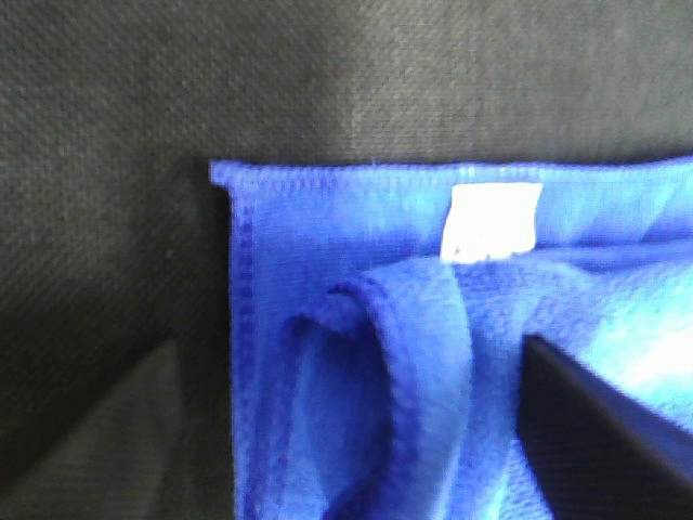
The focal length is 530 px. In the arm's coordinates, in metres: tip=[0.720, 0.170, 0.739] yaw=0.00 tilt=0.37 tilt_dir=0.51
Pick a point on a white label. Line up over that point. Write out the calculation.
White label: pixel (489, 220)
Spot straight below the gripper: (344, 376)
Gap right in the image ~ 0.042 m
Gap up in the image ~ 0.033 m
Image right, in the arm's axes = (cos(yaw), sin(yaw)) = (cos(0.00), sin(0.00)) = (1.000, 0.000)
Image up, in the arm's axes = (-sin(yaw), cos(yaw)) = (0.000, 1.000)
Move = gap right * image right + gap up * image up = 0.042 * (1.000, 0.000) + 0.033 * (0.000, 1.000) = (0.042, 0.033) m
New position = tip + move = (0.720, 0.170) + (0.042, 0.033) = (0.762, 0.203) m
Length of the move = sqrt(0.042**2 + 0.033**2) = 0.053 m
Already lined up (within 0.02 m)? 0.053 >= 0.02, so no
